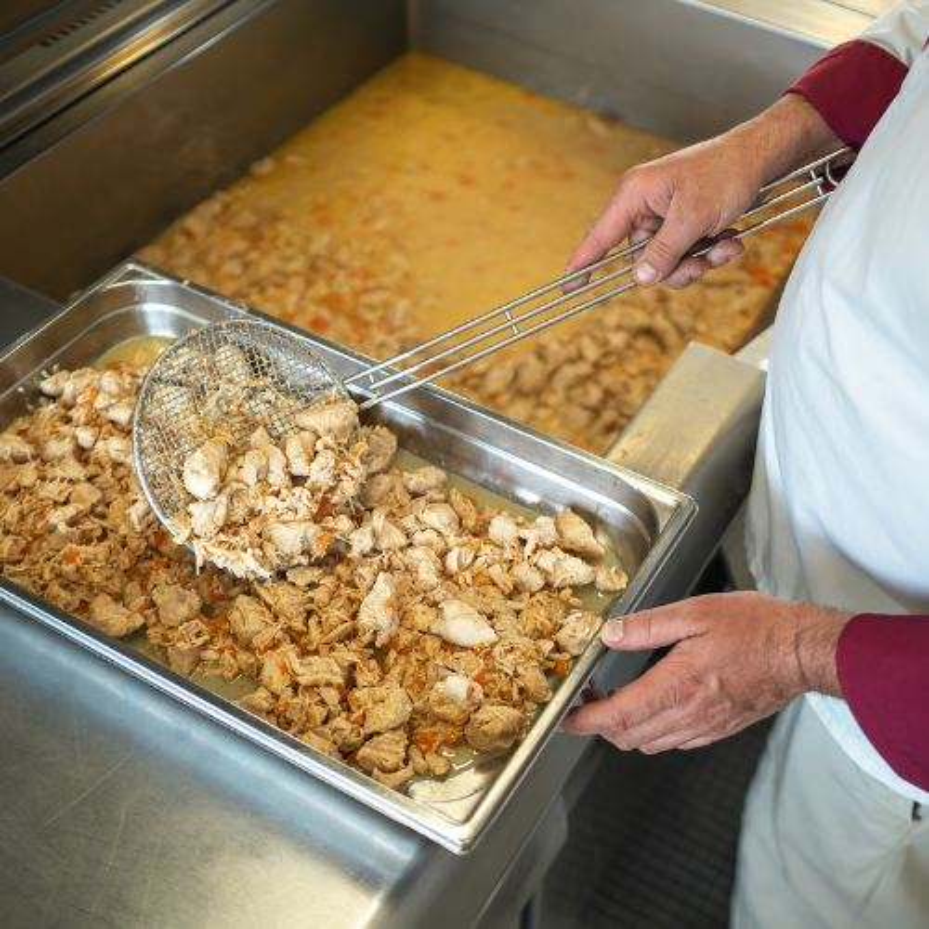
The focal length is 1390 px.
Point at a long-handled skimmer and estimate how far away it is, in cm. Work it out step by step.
Location: (300, 378)
Edges: (132, 439), (835, 183)
Apparent size = √((835 - 132)² + (439 - 183)²) = 748 px
Real size ≈ 49.2 cm
Depth = focal length · real size / apparent size = 1390 · 49.2 / 748 = 91.4 cm
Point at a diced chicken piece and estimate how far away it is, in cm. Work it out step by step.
Location: (379, 612)
Edges: (378, 645), (385, 573)
Apparent size = √((385 - 378)² + (645 - 573)²) = 72 px
Real size ≈ 4.4 cm
Depth = focal length · real size / apparent size = 1390 · 4.4 / 72 = 84.9 cm
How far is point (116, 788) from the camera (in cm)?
78.7
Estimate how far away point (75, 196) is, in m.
1.13
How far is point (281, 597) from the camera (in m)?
0.85
